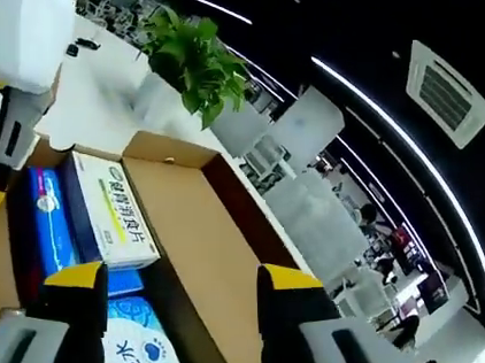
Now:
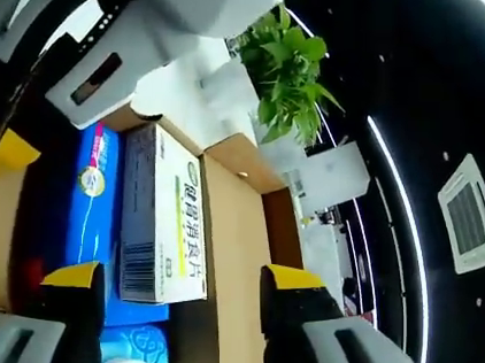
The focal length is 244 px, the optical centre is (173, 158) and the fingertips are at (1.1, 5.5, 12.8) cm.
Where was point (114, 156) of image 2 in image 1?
[56, 183]
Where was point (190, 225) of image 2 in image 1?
[122, 208]
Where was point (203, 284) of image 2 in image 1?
[152, 246]
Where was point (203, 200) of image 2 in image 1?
[132, 188]
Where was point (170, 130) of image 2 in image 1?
[86, 151]
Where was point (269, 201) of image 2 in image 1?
[210, 171]
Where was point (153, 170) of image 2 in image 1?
[78, 181]
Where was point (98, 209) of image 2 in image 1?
[55, 218]
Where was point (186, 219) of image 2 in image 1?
[117, 205]
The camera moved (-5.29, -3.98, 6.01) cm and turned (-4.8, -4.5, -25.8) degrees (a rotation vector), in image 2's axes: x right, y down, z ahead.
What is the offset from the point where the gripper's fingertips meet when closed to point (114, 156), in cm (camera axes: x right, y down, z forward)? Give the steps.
Same point in image 1: (56, 183)
Lens distortion: too large to triangulate
Depth ≈ 16.2 cm
Right of the camera = (x - centre x) * depth / focal length = (114 - 173) * 16.2 / 244 = -3.9 cm
Down from the camera = (y - centre y) * depth / focal length = (156 - 158) * 16.2 / 244 = -0.1 cm
From the fingertips = (right, down, depth) - fingertips = (-3.9, -0.1, 16.2) - (1.1, 5.5, 12.8) = (-5.0, -5.6, 3.4) cm
Would closing now pinch that exact spot? no
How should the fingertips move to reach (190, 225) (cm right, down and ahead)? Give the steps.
Same point in image 1: (122, 208)
Lens distortion: small
Without the rotation = (122, 208) rotated by (4.8, 4.5, 25.8) degrees = (130, 165)
Shift in x = 130 - 190 = -60 px
Pixels from centre = 130 - 173 = -43 px
Depth = (focal length * move right - pixels from centre * move ahead) / shift = (244 * (-5.29) - (-43) * 6.01) / (-60) = (-1290.76 - (-258.43)) / (-60) = -1032.33 / (-60) = 17.2 cm
Right of the camera ≈ 1.2 cm
Down from the camera ≈ 4.9 cm
From the fingertips = (right, down, depth) - fingertips = (1.2, 4.9, 17.2) - (1.1, 5.5, 12.8) = (0.1, -0.6, 4.4) cm
Would closing now pinch that exact spot? no
